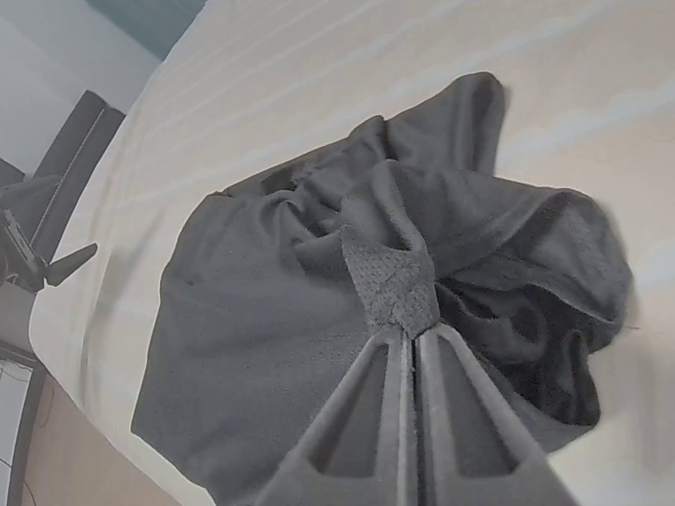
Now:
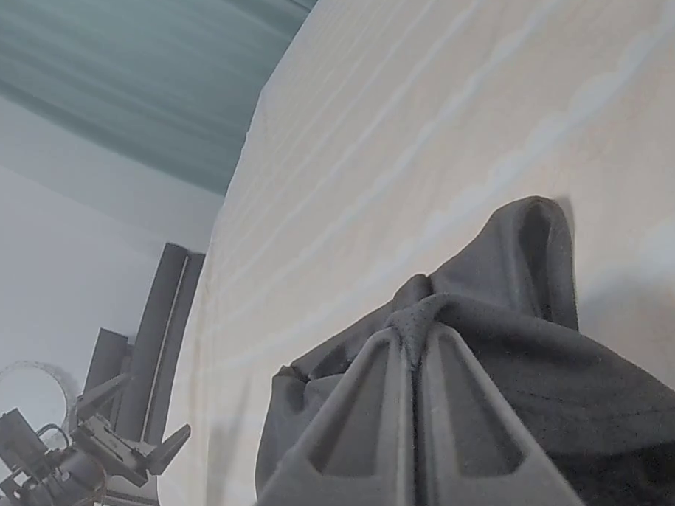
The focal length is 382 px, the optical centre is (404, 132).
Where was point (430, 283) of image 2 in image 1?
[387, 124]
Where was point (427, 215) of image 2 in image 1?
[393, 82]
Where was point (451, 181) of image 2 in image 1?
[421, 61]
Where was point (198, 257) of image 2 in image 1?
[115, 112]
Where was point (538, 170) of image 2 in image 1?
[497, 65]
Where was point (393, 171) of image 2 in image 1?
[370, 48]
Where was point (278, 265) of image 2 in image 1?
[225, 113]
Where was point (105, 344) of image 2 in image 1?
[2, 174]
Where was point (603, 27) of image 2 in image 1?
out of view
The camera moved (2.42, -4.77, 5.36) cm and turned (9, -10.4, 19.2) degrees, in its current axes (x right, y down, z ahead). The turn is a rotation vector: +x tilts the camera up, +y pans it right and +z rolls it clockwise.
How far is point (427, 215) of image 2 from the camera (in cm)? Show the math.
Match in image 1: (393, 82)
Lens distortion: small
Corrected for the turn = (393, 82) rotated by (-9, 10.4, -19.2) degrees = (456, 136)
Disparity in y = 136 − 215 = -79 px
Pixels from centre = 136 − 132 = 4 px
Depth = (focal length × move down − pixels from centre × move ahead) ÷ disparity = (382 × (-4.77) − 4 × 5.36) ÷ (-79) = (-1822.14 − 21.44) ÷ (-79) = -1843.58 ÷ (-79) = 23.3 cm
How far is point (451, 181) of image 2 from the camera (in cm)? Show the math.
Match in image 1: (421, 61)
Lens distortion: small
Corrected for the turn = (421, 61) rotated by (-9, 10.4, -19.2) degrees = (475, 107)
Disparity in y = 107 − 181 = -74 px
Pixels from centre = 107 − 132 = -25 px
Depth = (focal length × move down − pixels from centre × move ahead) ÷ disparity = (382 × (-4.77) − (-25) × 5.36) ÷ (-74) = (-1822.14 − (-134)) ÷ (-74) = -1688.14 ÷ (-74) = 22.8 cm
